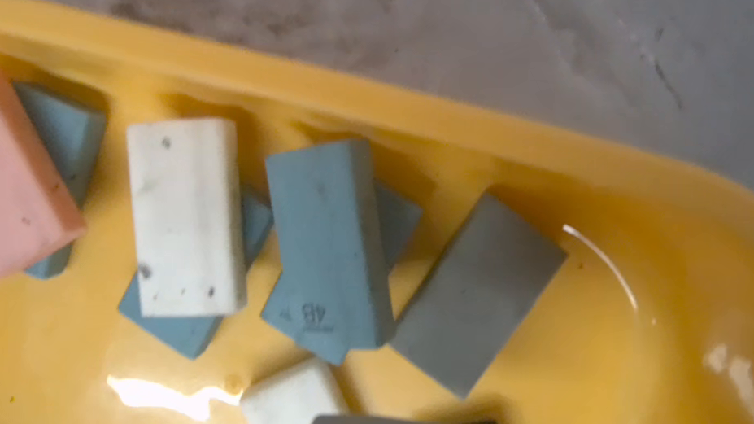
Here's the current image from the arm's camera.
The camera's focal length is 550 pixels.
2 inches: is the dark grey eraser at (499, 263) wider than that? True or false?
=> False
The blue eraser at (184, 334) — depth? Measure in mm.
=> Approximately 143 millimeters
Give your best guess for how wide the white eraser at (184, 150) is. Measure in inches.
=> Approximately 1.0 inches
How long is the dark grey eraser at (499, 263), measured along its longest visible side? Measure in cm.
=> Approximately 4.3 centimeters
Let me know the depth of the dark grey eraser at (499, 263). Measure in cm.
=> Approximately 13.3 centimeters
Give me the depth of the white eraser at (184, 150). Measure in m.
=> Approximately 0.129 meters
